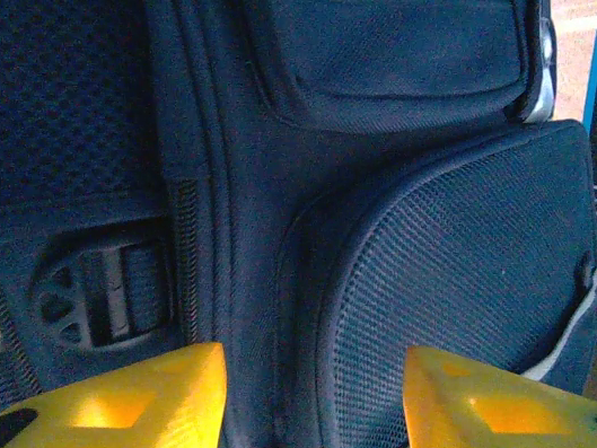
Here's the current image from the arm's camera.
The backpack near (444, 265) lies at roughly 15.0 centimeters from the camera.
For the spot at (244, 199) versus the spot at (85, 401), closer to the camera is the spot at (85, 401).
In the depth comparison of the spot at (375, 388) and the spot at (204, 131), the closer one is the spot at (204, 131).
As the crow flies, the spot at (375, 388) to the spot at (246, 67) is 10.0 centimeters.
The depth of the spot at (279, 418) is 13.2 centimeters.
